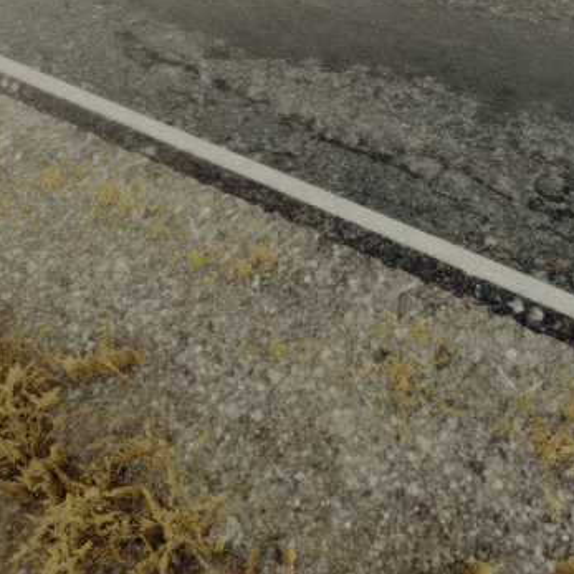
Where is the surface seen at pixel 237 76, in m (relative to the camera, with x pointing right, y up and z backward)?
(-0.47, 2.02, -4.82)

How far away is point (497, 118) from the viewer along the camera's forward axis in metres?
4.46

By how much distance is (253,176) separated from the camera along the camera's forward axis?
4.25 metres

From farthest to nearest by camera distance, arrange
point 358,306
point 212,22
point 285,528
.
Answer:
point 212,22, point 358,306, point 285,528

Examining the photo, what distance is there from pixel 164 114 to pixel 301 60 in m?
1.45

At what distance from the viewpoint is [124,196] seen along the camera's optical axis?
14.2ft

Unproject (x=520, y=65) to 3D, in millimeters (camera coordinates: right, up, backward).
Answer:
(2270, 2162, -4800)

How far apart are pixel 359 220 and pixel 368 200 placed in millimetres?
203

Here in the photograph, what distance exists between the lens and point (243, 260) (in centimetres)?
383

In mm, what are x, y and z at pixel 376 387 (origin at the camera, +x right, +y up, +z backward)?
(578, -617, -3523)

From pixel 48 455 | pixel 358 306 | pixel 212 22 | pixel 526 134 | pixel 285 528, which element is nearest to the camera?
pixel 285 528

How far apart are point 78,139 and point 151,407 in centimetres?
257

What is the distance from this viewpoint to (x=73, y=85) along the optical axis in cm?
484

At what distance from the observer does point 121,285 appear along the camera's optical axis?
393 cm

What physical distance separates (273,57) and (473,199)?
242 cm

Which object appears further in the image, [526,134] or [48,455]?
[526,134]

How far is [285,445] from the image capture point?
132 inches

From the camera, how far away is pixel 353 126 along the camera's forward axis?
446cm

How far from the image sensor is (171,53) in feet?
16.4

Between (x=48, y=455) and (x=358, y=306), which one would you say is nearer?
(x=48, y=455)

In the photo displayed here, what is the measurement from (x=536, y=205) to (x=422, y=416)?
188 centimetres

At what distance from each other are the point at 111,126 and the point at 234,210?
1.46 meters

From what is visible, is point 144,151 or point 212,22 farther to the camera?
point 212,22
